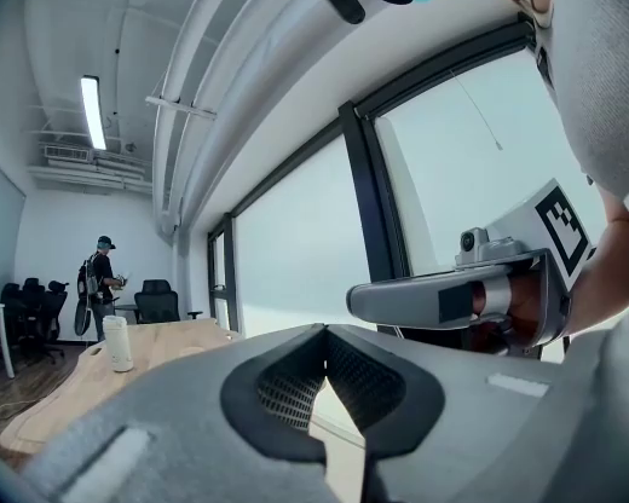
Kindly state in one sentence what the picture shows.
The picture shows a wide-angle view from a gripper of a room with a wooden table, office chairs, large covered windows and a person standing in the background.
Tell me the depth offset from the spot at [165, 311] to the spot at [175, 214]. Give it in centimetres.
47.2 cm
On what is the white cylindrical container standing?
On the wooden table
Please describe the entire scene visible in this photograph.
The photograph shows an office-like room with white walls, exposed ceiling pipes, a bright ceiling light and large windows with pale coverings. A person wearing a cap and a backpack stands in the background near several dark office chairs, and a pale cylindrical container rests on a light wooden table. Grey gripper parts with black jaws fill the foreground, and a second grey device bearing a black-and-white marker appears on the right beside a person's arm.
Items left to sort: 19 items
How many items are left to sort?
19 items
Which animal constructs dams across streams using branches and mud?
The beaver
